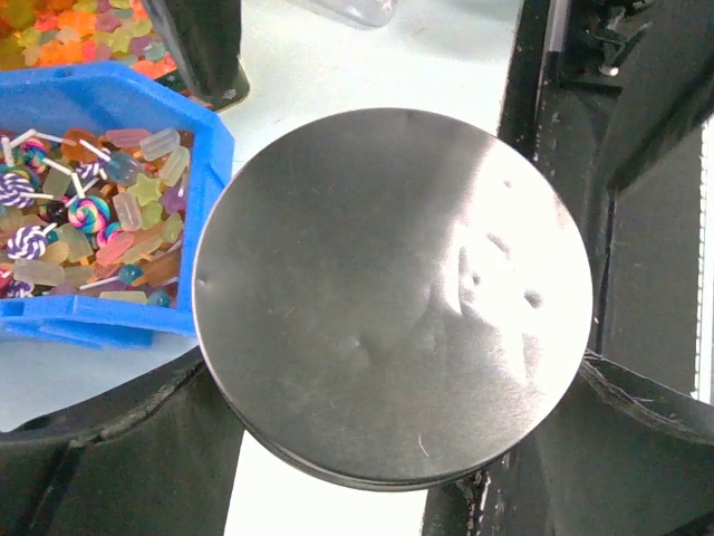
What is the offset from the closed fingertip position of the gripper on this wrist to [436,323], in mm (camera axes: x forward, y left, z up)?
(-58, -4, 7)

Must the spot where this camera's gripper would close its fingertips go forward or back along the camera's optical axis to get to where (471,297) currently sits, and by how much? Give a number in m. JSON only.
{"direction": "back", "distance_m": 0.056}

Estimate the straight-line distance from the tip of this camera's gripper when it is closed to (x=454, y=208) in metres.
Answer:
0.058

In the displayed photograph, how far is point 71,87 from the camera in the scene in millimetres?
299

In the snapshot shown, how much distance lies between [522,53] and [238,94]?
23.8 centimetres

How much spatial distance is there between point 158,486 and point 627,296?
0.304m

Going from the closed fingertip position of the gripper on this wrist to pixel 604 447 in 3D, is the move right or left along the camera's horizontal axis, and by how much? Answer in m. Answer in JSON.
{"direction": "right", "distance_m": 0.033}

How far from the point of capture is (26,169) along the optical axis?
1.092 ft

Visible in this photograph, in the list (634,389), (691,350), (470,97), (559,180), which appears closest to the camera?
(634,389)

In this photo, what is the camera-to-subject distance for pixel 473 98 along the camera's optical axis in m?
0.371

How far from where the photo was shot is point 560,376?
0.288 ft

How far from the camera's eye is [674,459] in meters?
0.060

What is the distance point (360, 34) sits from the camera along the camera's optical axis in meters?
0.408

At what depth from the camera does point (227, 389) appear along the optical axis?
3.49 inches

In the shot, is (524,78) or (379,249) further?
(524,78)

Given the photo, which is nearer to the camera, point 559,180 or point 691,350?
point 691,350

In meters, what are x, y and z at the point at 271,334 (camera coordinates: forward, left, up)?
(0.092, 0.016, -0.012)

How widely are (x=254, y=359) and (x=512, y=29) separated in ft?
1.291

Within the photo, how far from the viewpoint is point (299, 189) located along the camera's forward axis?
0.103 m

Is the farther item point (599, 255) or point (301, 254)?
point (599, 255)

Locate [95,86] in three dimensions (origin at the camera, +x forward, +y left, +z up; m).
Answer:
(0.297, 0.154, 0.107)

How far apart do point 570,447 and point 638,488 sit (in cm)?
3.0

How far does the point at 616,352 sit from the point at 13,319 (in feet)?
1.106

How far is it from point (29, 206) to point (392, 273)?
1.113 feet

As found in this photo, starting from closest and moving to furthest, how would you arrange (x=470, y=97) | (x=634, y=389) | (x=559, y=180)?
(x=634, y=389)
(x=559, y=180)
(x=470, y=97)

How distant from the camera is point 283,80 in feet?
1.333

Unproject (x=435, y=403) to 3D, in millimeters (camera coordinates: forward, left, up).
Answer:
(86, -14, -25)
